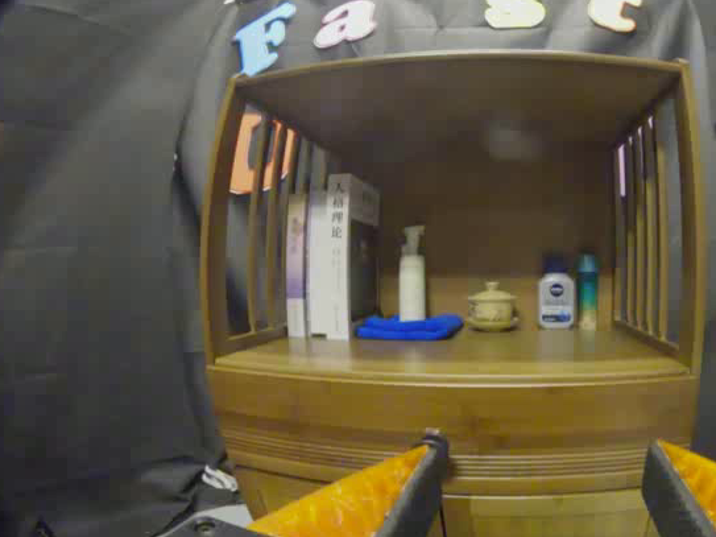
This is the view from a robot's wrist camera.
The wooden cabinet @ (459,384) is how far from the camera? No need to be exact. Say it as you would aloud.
thirty-eight centimetres

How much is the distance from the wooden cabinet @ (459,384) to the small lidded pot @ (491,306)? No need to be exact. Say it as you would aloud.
twenty-eight centimetres

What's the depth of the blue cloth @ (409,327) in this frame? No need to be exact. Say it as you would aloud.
sixty-one centimetres

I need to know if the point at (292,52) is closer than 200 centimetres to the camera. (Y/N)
Y

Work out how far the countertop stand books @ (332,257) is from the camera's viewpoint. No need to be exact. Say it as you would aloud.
sixty-three centimetres

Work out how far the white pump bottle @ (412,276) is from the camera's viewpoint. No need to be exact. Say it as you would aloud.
seventy-one centimetres

